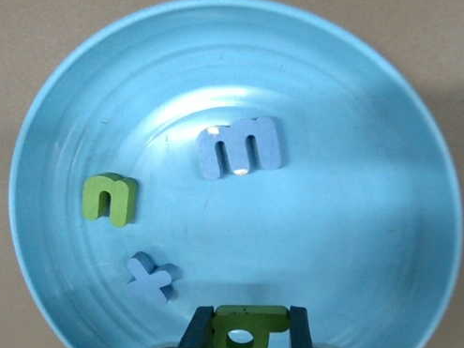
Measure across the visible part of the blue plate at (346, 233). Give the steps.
Real size: about 18.8 cm
Edge pixels: (11, 179), (457, 183)
Size in pixels = sqrt((457 - 11)^2 + (183 - 179)^2) = 446 px
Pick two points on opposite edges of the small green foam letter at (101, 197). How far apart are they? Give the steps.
Real size: about 2.5 cm
Edge pixels: (83, 195), (135, 202)
Size in pixels = sqrt((135 - 83)^2 + (202 - 195)^2) = 52 px
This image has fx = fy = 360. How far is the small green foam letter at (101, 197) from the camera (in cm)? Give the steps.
Depth = focal length * real size / size in pixels = 360 * 2.5 / 52 = 17.3 cm
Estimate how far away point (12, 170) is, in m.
0.157
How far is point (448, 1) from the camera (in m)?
0.149
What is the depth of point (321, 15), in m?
0.155
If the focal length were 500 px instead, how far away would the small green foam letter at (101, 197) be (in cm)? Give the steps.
Depth = focal length * real size / size in pixels = 500 * 2.5 / 52 = 24.0 cm
